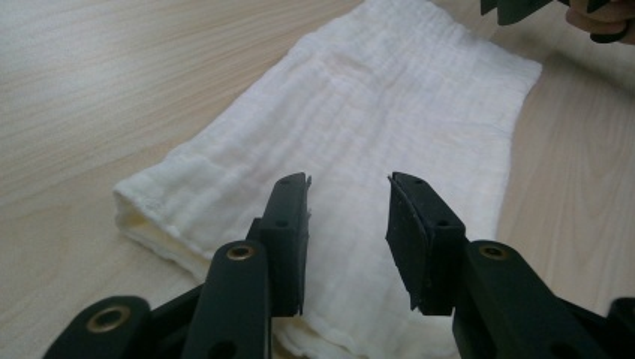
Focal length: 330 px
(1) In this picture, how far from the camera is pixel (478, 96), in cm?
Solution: 23.5
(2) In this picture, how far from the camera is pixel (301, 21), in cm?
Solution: 23.8
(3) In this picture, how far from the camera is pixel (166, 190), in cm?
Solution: 10.0
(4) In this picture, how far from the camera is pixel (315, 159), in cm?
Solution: 15.6
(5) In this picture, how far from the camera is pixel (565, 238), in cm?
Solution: 17.7
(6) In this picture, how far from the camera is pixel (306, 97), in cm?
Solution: 17.5
